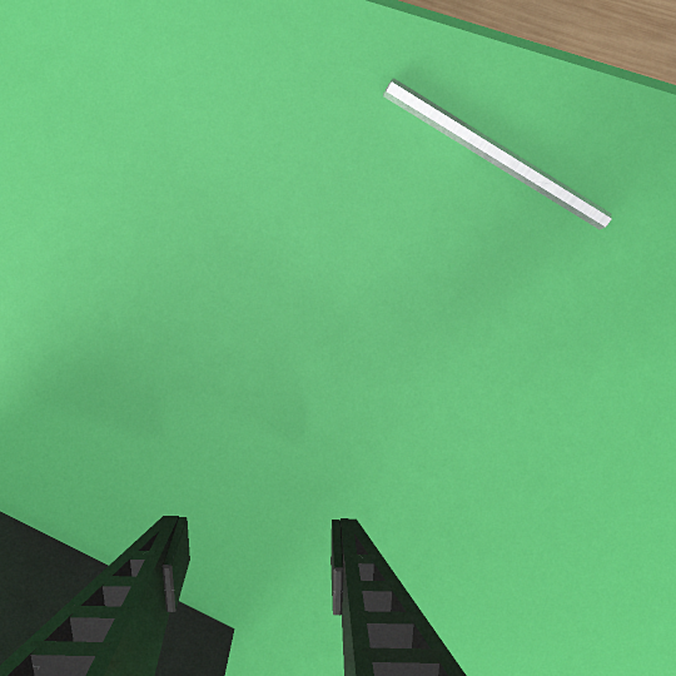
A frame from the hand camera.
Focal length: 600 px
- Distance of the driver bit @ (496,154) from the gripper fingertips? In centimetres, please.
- My estimate: 9.0 centimetres.
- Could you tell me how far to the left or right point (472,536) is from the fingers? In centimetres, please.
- Roughly 5.1 centimetres right.
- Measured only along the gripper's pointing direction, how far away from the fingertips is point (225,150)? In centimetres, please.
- About 3.0 centimetres along the axis.
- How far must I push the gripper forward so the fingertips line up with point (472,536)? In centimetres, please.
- Around 2.7 centimetres forward.
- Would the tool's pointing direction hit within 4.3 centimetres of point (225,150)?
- no
